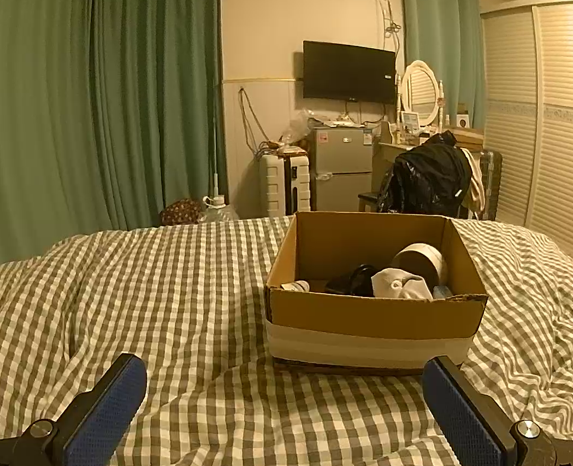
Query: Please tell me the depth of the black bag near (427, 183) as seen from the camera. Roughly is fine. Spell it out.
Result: Fifty-six inches.
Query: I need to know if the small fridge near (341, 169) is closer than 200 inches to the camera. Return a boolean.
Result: True
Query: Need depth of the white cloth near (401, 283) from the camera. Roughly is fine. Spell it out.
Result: Fifteen inches.
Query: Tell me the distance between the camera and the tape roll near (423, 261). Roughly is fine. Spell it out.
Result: Sixteen inches.
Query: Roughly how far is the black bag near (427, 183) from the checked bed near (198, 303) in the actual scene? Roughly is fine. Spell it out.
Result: Fifty inches.
